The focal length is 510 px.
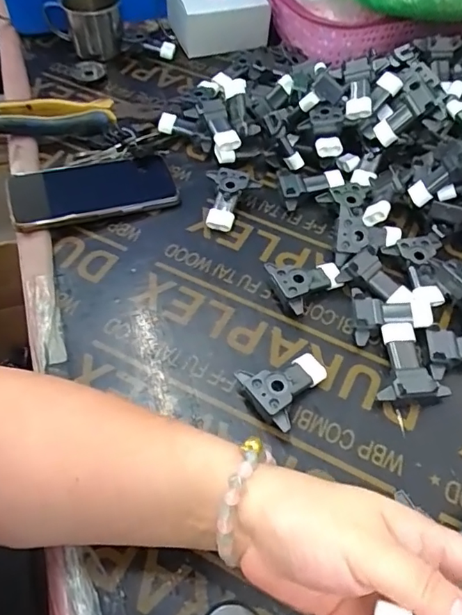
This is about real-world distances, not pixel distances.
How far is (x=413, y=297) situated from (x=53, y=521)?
13.06 inches

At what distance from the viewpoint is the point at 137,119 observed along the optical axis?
1.892 ft

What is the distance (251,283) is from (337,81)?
0.24 metres

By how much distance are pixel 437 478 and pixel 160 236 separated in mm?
323

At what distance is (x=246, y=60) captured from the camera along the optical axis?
629 mm

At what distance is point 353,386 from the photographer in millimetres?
415

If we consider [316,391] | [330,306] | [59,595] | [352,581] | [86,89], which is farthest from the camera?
[86,89]

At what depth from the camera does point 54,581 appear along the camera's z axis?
0.33 m

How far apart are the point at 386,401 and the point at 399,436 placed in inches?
1.10

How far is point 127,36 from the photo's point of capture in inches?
25.60

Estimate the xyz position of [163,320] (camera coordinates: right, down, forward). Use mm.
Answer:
(-59, 11, 448)

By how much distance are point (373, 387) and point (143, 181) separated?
316 mm

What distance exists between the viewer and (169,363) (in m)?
0.42

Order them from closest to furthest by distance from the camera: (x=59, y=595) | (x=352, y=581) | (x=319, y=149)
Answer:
(x=352, y=581), (x=59, y=595), (x=319, y=149)

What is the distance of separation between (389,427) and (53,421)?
9.77 inches

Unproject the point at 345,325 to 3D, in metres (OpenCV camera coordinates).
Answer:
(0.101, 0.016, 0.448)

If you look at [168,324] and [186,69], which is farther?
[186,69]

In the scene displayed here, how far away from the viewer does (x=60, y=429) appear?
0.31 m

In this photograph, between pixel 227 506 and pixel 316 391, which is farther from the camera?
pixel 316 391

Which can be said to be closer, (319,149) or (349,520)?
(349,520)

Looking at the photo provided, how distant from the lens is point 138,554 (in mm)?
341

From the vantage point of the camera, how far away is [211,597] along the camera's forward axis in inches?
12.93

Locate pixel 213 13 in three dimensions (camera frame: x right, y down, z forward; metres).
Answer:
(-0.022, -0.361, 0.618)
